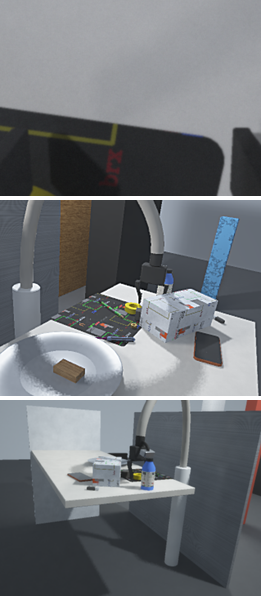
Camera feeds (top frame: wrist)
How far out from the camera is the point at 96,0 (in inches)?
4.78

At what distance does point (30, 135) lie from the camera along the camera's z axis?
138 mm

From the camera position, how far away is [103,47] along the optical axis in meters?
0.13

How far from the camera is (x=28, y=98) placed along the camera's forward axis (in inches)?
5.26

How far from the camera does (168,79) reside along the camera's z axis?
12.9 centimetres

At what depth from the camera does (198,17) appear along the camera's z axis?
122 mm
